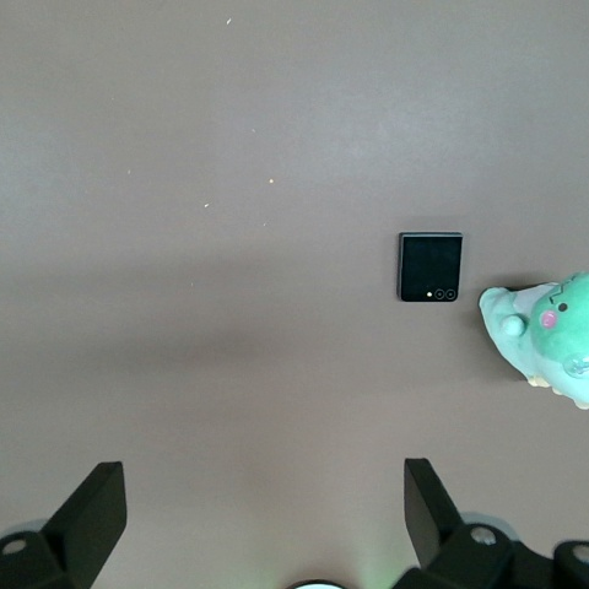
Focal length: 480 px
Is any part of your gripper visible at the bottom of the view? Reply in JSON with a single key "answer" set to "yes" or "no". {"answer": "yes"}
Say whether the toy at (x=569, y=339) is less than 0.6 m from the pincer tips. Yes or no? yes
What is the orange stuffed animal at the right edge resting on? The stuffed animal at the right edge is mint green, not orange, and it's resting on the plain greyish surface.
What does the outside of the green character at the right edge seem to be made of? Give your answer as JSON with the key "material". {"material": "soft plush fabric"}
